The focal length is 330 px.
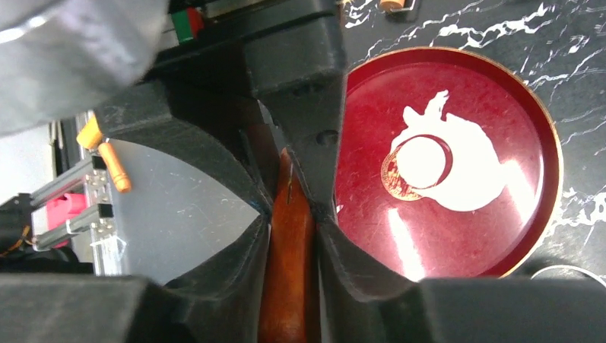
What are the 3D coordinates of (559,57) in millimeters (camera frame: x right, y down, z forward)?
(278, -124, 361)

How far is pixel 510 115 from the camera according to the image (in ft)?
1.222

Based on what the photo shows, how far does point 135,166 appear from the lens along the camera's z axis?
66.2cm

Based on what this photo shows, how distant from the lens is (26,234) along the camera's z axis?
29.76 inches

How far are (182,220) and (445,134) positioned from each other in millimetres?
451

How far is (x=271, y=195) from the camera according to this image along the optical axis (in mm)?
136

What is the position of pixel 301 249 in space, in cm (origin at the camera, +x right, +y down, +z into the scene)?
(-0.1, 2.6, 11.2)

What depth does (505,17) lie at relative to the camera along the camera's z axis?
15.32 inches

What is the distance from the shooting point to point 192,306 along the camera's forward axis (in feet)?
0.144

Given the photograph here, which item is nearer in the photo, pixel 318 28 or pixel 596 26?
pixel 318 28

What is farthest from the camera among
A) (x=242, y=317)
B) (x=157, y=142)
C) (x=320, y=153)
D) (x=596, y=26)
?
(x=596, y=26)

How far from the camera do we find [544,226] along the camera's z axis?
331 mm

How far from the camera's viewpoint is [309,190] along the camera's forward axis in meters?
0.132

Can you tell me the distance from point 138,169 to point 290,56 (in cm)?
66.7

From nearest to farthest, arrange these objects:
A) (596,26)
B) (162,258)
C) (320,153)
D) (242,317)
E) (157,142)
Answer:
(242,317)
(157,142)
(320,153)
(596,26)
(162,258)

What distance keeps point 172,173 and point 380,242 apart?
1.321 ft

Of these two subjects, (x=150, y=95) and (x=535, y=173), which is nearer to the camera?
(x=150, y=95)

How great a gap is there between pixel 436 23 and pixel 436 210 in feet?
0.776

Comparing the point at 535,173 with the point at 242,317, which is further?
the point at 535,173

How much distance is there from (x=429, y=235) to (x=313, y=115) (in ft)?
1.134

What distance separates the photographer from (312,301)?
0.336ft

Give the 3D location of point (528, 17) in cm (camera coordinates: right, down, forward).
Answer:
(25.7, -17.5, 37.8)

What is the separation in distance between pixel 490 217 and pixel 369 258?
1.112 feet
